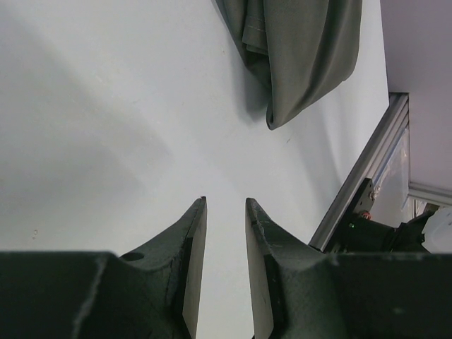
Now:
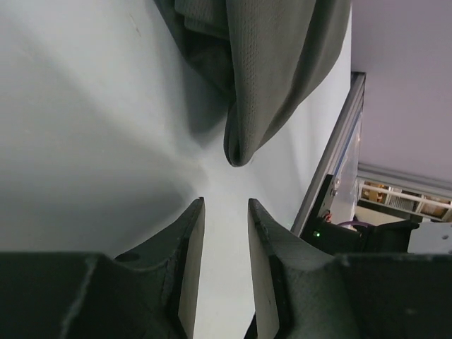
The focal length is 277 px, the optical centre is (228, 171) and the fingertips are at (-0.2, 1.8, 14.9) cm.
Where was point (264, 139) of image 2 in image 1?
[290, 115]
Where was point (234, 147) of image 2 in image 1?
[270, 115]
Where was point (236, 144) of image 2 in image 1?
[272, 113]
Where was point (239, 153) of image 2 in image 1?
[273, 118]
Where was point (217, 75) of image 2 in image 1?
[264, 77]
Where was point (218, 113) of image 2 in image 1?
[265, 101]
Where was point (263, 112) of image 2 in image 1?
[287, 96]
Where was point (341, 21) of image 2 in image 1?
[351, 38]
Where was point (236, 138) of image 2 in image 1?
[271, 110]
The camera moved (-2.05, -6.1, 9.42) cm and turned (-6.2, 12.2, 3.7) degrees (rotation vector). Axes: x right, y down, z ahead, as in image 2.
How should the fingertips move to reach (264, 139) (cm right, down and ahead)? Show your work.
In image 1: (290, 115)
Lens distortion: small
Corrected for the turn = (290, 115) rotated by (6.2, -12.2, -3.7) degrees = (226, 83)
Parallax in y = 83 - 139 = -56 px
Pixels from centre = 83 - 171 = -88 px
Depth = (focal length * move down - pixels from centre * move ahead) / parallax = (277 * (-6.1) - (-88) * 9.42) / (-56) = (-1689.7 - (-828.96)) / (-56) = -860.74 / (-56) = 15.4 cm
Right of the camera = (x - centre x) * depth / focal length = (264 - 228) * 15.4 / 277 = 2.0 cm
Down from the camera = (y - centre y) * depth / focal length = (139 - 171) * 15.4 / 277 = -1.8 cm
Offset = (right, down, depth) - fingertips = (2.0, -1.8, 15.4) - (-0.2, 1.8, 14.9) = (2.2, -3.6, 0.5) cm
If I closed now, would that point be between the fingertips? no
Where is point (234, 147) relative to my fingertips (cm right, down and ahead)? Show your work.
In image 1: (270, 115)
Lens distortion: small
Corrected for the turn = (270, 115) rotated by (6.2, -12.2, -3.7) degrees = (206, 83)
Parallax in y = 83 - 147 = -64 px
Pixels from centre = 83 - 171 = -88 px
Depth = (focal length * move down - pixels from centre * move ahead) / parallax = (277 * (-6.1) - (-88) * 9.42) / (-64) = (-1689.7 - (-828.96)) / (-64) = -860.74 / (-64) = 13.4 cm
Right of the camera = (x - centre x) * depth / focal length = (234 - 228) * 13.4 / 277 = 0.3 cm
Down from the camera = (y - centre y) * depth / focal length = (147 - 171) * 13.4 / 277 = -1.2 cm
Offset = (right, down, depth) - fingertips = (0.3, -1.2, 13.4) - (-0.2, 1.8, 14.9) = (0.5, -3.0, -1.5) cm
If I closed now, would that point be between the fingertips? no
